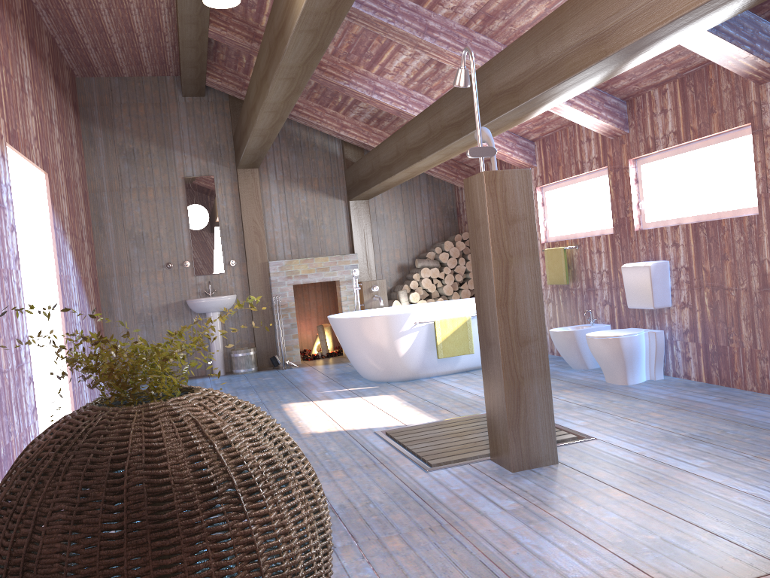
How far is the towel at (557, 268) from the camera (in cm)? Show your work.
Endpoints: (555, 247), (558, 284)
Actual span ≈ 36.7 cm
Span in the image = √((558 - 555)² + (284 - 247)²) = 37 px
Focal length ≈ 670 px
Distance = focal length · actual span / span in the image = 670 · 36.7 / 37 = 664.6 cm
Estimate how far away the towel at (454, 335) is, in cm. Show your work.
Endpoints: (451, 318), (455, 356)
Actual span ≈ 35.2 cm
Span in the image = √((455 - 451)² + (356 - 318)²) = 38 px
Distance = focal length · actual span / span in the image = 670 · 35.2 / 38 = 620.6 cm
